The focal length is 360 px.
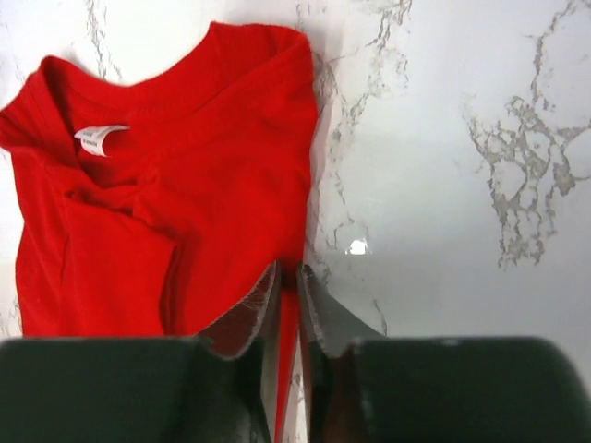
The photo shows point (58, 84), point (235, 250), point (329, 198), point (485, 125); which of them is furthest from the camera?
point (58, 84)

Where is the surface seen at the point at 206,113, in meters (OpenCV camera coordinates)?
(-0.040, -0.050, 0.166)

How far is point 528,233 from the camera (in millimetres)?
112

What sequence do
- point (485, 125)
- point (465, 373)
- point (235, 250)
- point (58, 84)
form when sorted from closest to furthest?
point (465, 373) < point (485, 125) < point (235, 250) < point (58, 84)

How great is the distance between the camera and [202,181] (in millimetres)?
170

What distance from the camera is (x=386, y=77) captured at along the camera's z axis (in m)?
0.132

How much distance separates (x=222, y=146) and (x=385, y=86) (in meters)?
0.075

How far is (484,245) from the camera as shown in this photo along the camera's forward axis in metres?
0.118

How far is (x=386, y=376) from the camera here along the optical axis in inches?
1.25

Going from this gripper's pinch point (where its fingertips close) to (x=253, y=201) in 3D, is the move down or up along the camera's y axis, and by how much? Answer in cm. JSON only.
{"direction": "up", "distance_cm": 3.0}

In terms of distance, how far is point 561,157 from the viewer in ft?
0.349

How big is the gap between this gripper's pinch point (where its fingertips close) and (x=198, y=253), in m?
0.053

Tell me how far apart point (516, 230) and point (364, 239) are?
51 mm

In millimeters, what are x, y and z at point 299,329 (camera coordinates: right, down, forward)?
(2, 44, 147)

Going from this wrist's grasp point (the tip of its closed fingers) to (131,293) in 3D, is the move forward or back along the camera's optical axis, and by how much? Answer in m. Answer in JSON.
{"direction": "forward", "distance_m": 0.048}

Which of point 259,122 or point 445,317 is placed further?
point 259,122

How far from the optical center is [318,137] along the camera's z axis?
148 millimetres

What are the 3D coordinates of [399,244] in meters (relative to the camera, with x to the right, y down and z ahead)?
(0.039, 0.008, 0.133)

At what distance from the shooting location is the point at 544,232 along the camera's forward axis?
11.0 centimetres

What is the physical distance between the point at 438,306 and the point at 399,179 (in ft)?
0.155

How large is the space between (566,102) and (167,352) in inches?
4.96

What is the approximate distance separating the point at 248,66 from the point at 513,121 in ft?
0.346

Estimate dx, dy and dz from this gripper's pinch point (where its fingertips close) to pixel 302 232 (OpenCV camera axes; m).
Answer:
(0.006, -0.017, 0.002)

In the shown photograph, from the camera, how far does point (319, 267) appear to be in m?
0.151

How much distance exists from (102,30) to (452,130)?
0.217 metres

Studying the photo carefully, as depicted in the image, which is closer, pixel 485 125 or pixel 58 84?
pixel 485 125

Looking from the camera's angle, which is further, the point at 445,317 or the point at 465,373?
the point at 445,317
